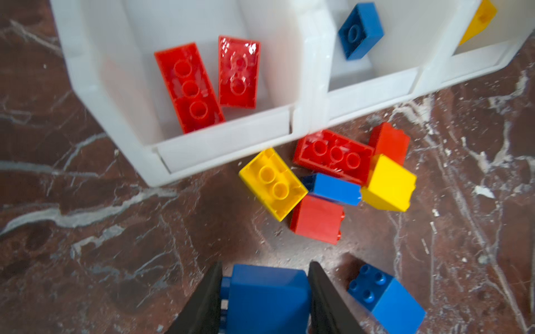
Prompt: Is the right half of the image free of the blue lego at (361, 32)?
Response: No.

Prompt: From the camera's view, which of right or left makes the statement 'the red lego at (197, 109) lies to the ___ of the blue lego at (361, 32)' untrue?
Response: Right.

